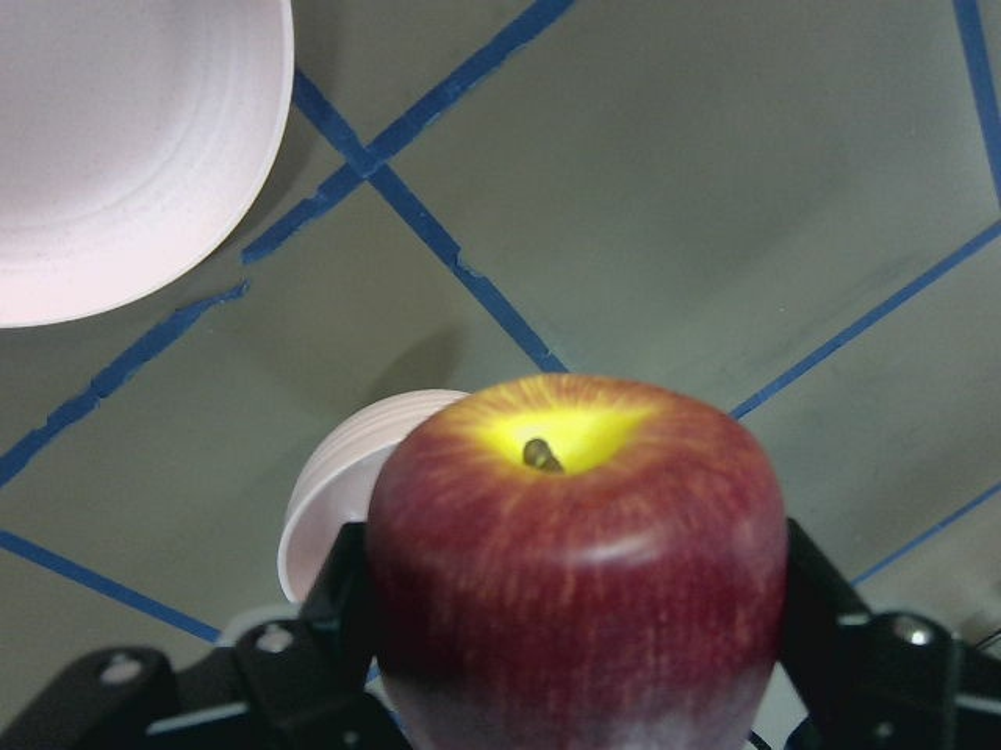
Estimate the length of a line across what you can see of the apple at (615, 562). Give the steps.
Real size: about 7.0 cm
Endpoints: (368, 562), (784, 562)
Size in pixels = 784 - 368 = 416 px
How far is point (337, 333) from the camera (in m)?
0.314
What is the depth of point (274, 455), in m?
0.340
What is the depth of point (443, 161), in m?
0.285
